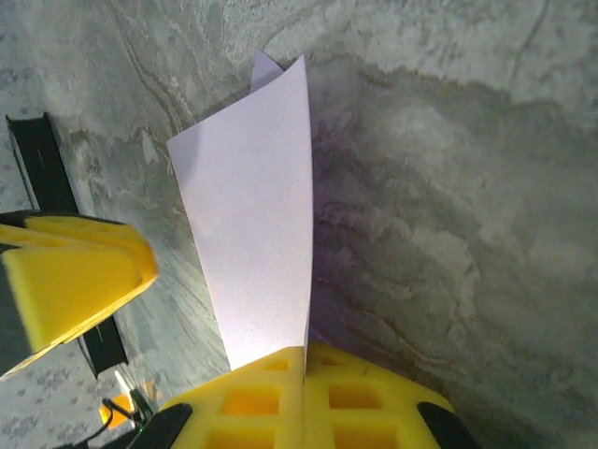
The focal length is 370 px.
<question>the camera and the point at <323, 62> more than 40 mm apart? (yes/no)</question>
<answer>Yes.</answer>
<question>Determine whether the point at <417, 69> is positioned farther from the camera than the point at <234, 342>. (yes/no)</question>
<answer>No.</answer>
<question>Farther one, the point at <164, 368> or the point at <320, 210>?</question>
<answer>point at <164, 368></answer>
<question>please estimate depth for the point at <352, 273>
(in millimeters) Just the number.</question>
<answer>92</answer>
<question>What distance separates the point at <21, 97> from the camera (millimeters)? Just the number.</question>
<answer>601</answer>
